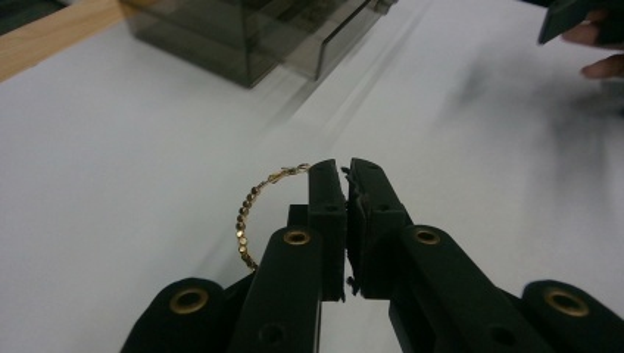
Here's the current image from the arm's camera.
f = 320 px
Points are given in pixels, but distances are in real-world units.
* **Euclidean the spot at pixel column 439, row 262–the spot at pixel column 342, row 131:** 192 mm
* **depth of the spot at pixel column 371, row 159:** 235 mm
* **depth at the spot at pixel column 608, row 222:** 220 mm
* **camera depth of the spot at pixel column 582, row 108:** 291 mm
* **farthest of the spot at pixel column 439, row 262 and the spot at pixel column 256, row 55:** The spot at pixel column 256, row 55
